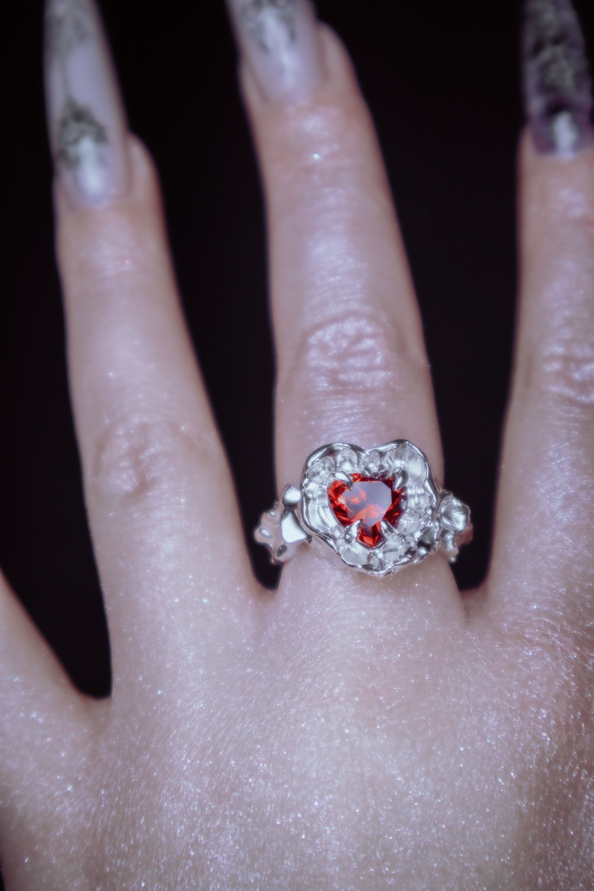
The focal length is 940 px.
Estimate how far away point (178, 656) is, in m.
0.112
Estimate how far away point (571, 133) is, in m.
0.123
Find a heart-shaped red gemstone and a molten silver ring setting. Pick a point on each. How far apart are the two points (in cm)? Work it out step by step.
Heart-shaped red gemstone: at (367, 505), depth: about 10.9 cm
Molten silver ring setting: at (366, 510), depth: about 10.9 cm
Offset across the image: about 0.1 cm
Depth offset = 10.9 - 10.9 = 0.0 cm
Distance = sqrt(offset across the image^2 + depth offset^2) = sqrt(0.1^2 + 0.0^2) = 0.1 cm
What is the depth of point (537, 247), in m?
0.123
